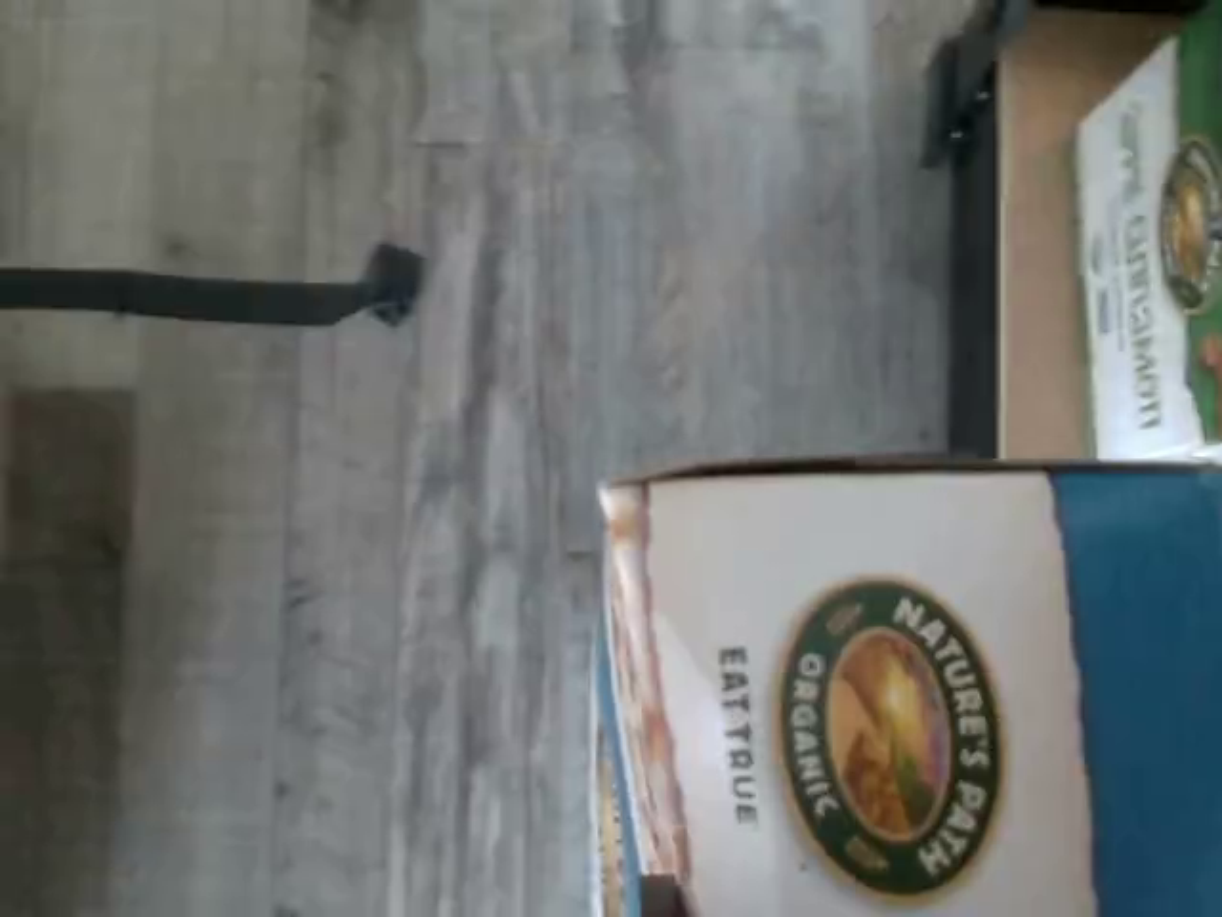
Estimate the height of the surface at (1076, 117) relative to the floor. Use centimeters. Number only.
8.0
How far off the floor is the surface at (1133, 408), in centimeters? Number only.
11.7
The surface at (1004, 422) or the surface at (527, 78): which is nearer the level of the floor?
surface at (527, 78)
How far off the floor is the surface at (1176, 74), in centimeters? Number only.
16.0
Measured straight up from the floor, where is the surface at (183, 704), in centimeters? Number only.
0.0
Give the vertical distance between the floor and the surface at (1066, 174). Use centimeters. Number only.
8.2
